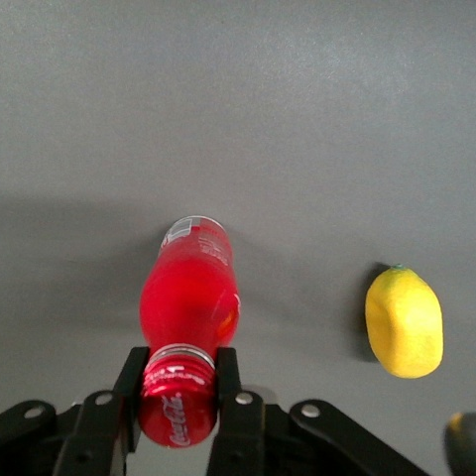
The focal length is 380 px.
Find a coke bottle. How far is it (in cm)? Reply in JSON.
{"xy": [185, 327], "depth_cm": 14.9}
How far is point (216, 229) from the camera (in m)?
0.263
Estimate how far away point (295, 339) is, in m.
0.315
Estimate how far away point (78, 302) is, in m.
0.302
